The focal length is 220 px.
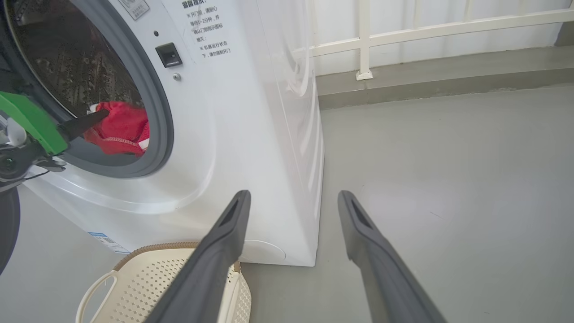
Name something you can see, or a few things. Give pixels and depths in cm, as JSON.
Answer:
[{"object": "red clothes", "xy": [120, 128], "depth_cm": 35.4}, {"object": "white railing", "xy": [426, 28], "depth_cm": 76.9}, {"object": "washing machine", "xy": [251, 134], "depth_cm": 24.6}]

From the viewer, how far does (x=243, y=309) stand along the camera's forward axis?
35.7 cm

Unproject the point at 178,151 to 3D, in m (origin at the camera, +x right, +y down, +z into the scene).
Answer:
(-0.152, -0.010, 0.315)

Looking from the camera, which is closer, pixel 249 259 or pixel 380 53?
pixel 249 259

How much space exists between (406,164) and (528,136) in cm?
35.2

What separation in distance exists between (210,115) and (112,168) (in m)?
0.26

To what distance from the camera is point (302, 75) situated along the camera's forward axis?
0.39 m

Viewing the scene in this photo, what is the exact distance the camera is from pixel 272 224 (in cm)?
35.9

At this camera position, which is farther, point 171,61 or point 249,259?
point 249,259

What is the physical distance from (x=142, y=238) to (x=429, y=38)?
3.885ft

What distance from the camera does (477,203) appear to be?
485mm

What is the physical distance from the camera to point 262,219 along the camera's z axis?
0.35m

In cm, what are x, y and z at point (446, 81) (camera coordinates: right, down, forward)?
(59.8, -28.2, 78.6)

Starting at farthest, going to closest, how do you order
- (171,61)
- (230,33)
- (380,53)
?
1. (380,53)
2. (171,61)
3. (230,33)

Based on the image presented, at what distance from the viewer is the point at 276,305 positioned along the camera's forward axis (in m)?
0.43

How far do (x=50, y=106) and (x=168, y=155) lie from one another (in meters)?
0.27

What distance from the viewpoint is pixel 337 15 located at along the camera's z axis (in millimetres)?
824

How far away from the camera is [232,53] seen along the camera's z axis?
0.629ft
